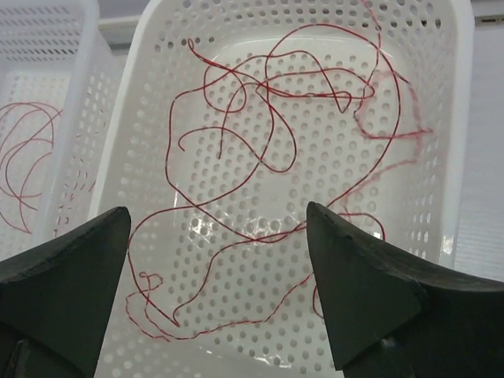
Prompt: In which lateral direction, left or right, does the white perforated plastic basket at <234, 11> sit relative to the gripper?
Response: right

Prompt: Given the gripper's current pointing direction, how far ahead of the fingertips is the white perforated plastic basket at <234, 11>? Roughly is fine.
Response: roughly 0.22 m

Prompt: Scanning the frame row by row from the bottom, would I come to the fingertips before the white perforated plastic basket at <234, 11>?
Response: yes

